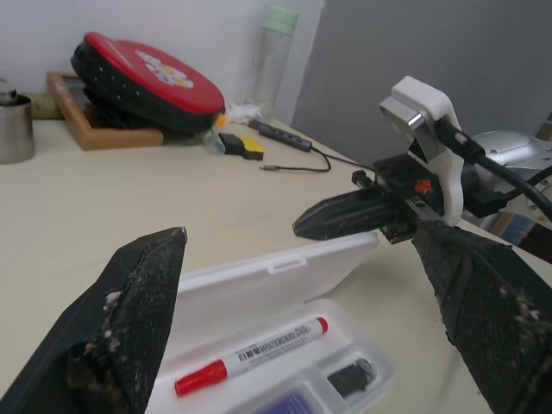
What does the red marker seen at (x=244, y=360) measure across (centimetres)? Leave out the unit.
1.5

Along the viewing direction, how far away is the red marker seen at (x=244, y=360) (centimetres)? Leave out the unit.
24.9

